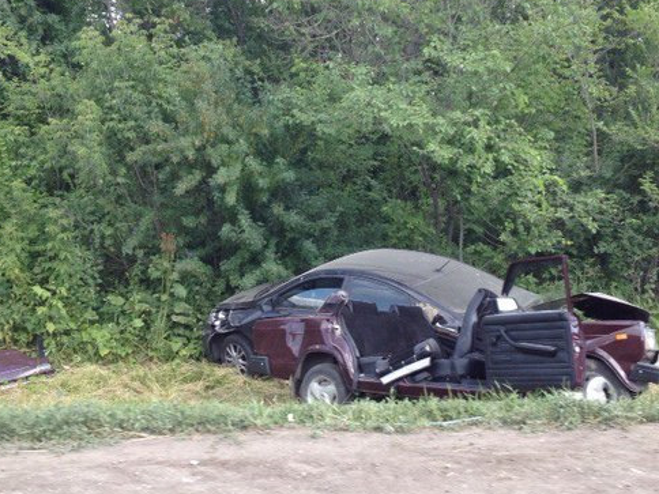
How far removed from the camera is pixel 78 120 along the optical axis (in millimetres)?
14052

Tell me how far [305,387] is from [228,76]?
600cm

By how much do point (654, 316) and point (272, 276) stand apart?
5.46m

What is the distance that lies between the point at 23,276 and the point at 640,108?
359 inches

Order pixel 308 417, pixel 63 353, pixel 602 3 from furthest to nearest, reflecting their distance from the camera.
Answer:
pixel 602 3 → pixel 63 353 → pixel 308 417

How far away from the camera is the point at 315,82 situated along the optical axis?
1400 centimetres

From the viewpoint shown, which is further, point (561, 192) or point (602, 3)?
point (602, 3)

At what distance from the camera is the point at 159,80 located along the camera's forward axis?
14501mm

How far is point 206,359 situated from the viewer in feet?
43.7

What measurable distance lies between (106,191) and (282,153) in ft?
8.38

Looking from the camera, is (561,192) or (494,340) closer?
(494,340)

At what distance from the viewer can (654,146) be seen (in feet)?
47.3

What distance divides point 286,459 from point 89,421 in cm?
168

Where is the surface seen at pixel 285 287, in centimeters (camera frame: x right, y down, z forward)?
(-51, 47, 1185)

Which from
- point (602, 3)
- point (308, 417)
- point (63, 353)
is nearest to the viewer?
point (308, 417)

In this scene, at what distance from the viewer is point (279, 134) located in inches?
565

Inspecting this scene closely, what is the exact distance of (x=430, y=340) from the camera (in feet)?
32.0

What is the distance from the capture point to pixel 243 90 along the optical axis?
14.9 m

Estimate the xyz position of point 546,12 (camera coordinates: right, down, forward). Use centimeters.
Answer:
(301, -325, 1399)

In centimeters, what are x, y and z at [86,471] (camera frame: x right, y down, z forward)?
(-146, 135, 624)

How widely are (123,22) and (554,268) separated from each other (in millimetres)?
7376

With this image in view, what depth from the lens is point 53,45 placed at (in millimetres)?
17645

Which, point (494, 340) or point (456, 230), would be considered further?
point (456, 230)
